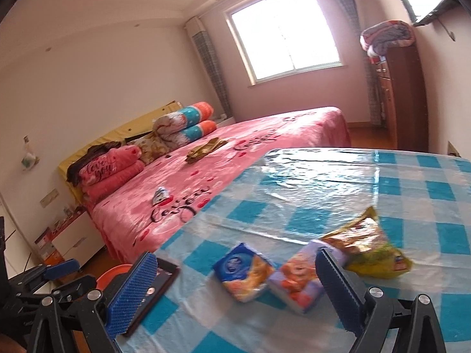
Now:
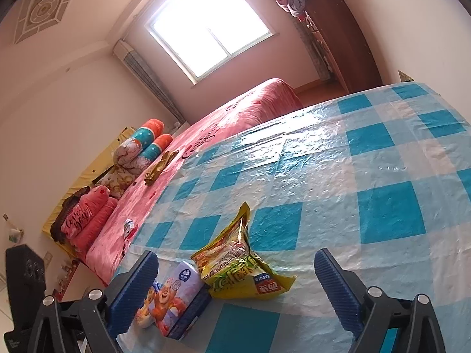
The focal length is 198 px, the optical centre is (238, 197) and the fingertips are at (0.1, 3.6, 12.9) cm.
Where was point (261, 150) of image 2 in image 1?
[357, 170]
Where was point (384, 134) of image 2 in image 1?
[449, 191]
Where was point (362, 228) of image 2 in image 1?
[440, 244]
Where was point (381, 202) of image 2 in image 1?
[449, 232]
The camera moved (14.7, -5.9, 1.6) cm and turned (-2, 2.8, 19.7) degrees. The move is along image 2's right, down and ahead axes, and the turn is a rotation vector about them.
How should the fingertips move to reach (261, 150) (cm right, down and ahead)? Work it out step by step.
In image 1: (357, 170)
Lens distortion: too large to triangulate
Estimated depth ≈ 32.9 cm
Right of the camera ≈ 4.0 cm
Down from the camera ≈ -8.1 cm
Offset = (right, down, depth) − fingertips = (4.0, -8.1, 32.9) − (0.1, 3.6, 12.9) = (3.9, -11.7, 20.0) cm
Between the fingers? no
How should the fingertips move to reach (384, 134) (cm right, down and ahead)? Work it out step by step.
In image 1: (449, 191)
Lens distortion: too large to triangulate
Estimated depth ≈ 18.1 cm
Right of the camera ≈ 17.7 cm
Down from the camera ≈ -7.7 cm
Offset = (right, down, depth) − fingertips = (17.7, -7.7, 18.1) − (0.1, 3.6, 12.9) = (17.6, -11.3, 5.2) cm
Between the fingers? no
